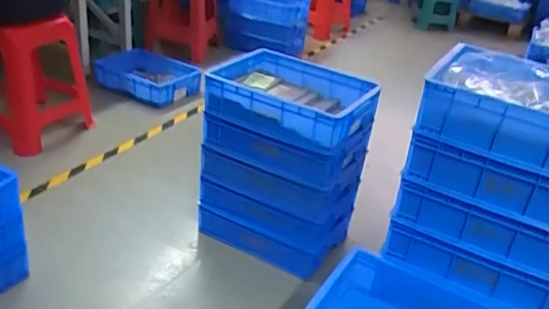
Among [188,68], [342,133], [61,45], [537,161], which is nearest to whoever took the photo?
[537,161]

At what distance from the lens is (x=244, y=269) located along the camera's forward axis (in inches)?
66.50

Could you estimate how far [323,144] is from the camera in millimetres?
1364

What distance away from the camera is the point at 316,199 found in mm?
1438

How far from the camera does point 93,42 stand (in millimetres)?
2687

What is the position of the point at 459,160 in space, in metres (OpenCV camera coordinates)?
(0.340, 0.011, 1.034)

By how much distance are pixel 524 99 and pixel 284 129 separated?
1.890 feet

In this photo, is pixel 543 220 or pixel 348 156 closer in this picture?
pixel 543 220

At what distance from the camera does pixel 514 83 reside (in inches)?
42.32

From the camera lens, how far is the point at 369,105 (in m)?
1.457

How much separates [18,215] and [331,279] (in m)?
0.784

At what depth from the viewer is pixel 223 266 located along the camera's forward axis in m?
1.719

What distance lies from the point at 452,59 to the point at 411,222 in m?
0.336

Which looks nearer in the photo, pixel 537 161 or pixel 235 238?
pixel 537 161

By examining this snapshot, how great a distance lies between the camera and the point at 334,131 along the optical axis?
1.323 m

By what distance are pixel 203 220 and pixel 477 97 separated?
972 mm

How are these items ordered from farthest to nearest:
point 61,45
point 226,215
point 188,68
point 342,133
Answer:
point 188,68 > point 61,45 > point 226,215 > point 342,133

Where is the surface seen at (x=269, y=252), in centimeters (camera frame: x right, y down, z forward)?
(-1.5, 28.0, 159.8)

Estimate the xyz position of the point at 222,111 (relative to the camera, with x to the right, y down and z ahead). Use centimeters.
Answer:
(-13.9, -11.5, 150.9)

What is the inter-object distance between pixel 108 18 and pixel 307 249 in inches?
67.52

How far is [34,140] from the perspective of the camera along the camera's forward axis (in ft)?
6.300

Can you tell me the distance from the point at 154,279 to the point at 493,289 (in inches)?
34.79

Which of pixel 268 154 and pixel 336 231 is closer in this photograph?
pixel 268 154
